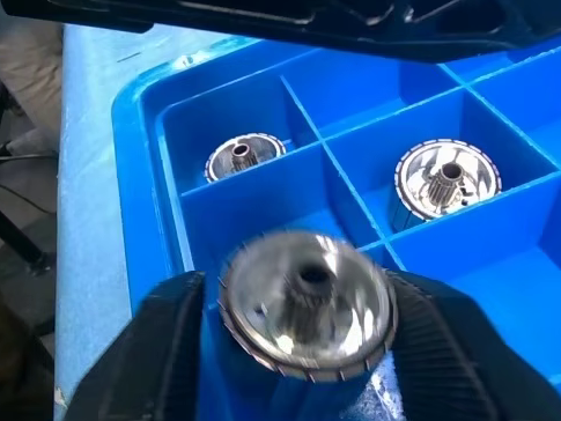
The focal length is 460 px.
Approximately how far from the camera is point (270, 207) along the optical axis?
0.550 feet

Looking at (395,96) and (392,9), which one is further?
(395,96)

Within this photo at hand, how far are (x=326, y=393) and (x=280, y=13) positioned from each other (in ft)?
0.23

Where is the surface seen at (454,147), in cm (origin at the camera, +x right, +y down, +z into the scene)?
(5.8, -2.1, 16.1)

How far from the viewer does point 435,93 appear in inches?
7.38

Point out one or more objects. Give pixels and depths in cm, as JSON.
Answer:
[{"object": "roller", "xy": [308, 307], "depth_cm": 8.9}]

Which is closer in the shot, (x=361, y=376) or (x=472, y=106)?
(x=361, y=376)

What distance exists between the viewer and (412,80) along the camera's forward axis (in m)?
0.20

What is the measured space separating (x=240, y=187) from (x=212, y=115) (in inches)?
1.91

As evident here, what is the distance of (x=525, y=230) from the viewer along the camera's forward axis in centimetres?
14.7

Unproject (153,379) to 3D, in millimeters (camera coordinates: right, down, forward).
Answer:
(-18, 24, 61)

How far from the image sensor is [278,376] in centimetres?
8.8

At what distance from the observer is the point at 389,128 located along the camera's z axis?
167 millimetres

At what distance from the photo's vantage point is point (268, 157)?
0.18 metres

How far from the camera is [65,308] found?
179 millimetres

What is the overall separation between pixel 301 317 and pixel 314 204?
0.289ft

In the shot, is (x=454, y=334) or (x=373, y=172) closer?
(x=454, y=334)

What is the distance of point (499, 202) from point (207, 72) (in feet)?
0.39
